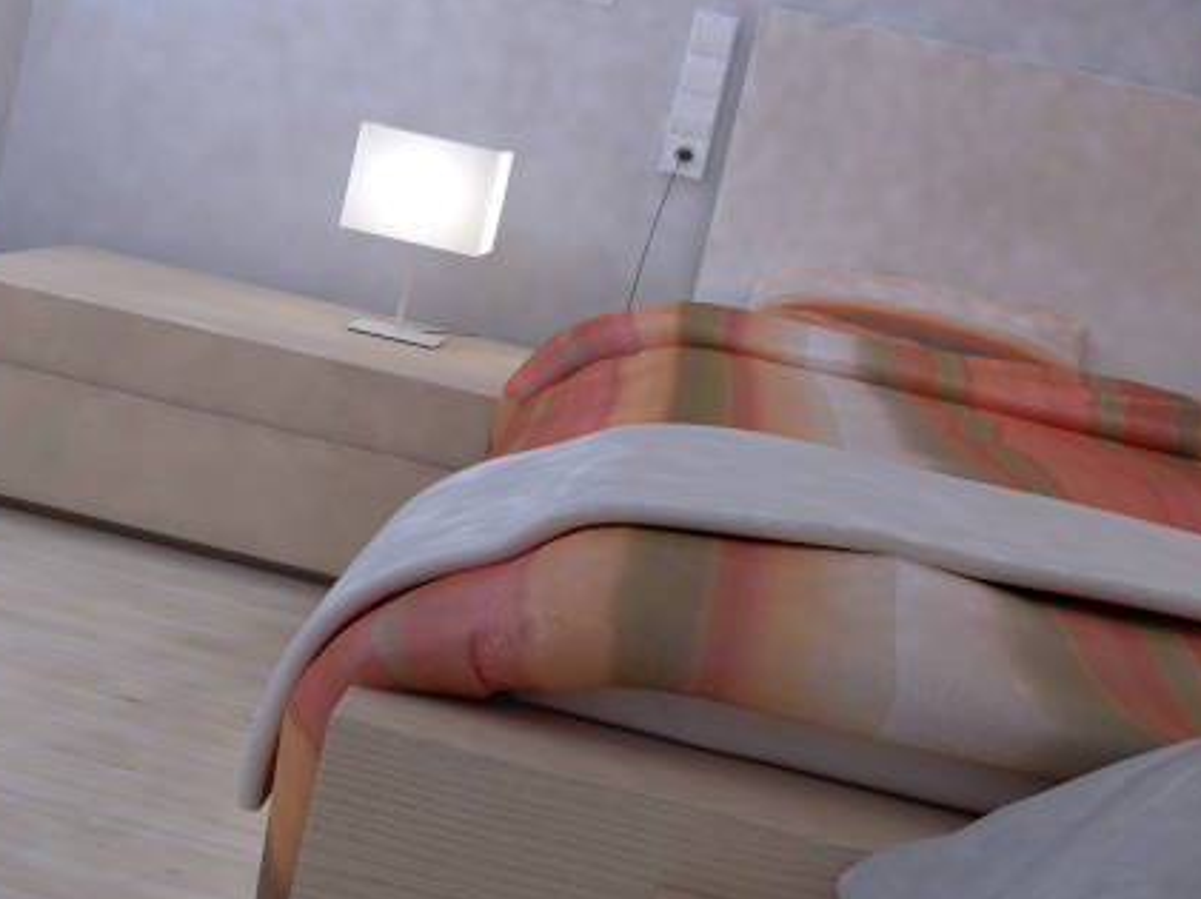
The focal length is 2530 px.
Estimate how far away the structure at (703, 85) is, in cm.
443.6
